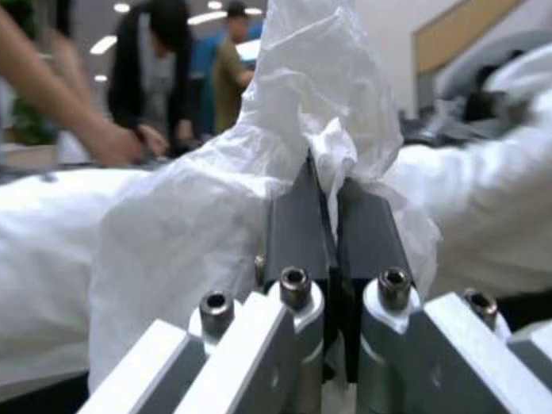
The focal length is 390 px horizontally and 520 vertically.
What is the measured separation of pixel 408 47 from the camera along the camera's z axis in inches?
105.94

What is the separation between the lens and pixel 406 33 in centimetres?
272.9

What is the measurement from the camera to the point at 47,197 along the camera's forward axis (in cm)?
58.9

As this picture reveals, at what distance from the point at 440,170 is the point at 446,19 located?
190.0 centimetres

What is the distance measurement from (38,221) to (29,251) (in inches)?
1.30

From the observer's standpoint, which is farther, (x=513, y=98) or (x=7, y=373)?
(x=513, y=98)

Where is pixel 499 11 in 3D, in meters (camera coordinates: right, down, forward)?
(1.047, -0.688, 1.747)

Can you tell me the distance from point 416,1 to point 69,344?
263.9cm

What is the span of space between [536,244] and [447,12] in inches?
72.26

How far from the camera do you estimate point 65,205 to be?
584 mm

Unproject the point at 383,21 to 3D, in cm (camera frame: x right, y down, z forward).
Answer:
(88.3, -114.5, 311.9)

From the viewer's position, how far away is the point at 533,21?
60.08 inches

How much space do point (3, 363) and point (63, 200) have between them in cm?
18.2

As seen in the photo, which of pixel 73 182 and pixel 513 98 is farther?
pixel 513 98

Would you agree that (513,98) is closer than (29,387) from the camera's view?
No

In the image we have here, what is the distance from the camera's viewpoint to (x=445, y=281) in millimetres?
674

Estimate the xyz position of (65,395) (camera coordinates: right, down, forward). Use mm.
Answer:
(-311, 209, 591)

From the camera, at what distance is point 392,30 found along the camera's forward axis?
9.654 ft

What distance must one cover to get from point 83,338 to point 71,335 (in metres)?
0.021

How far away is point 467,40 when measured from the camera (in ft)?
6.588

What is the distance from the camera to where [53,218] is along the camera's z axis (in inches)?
22.57
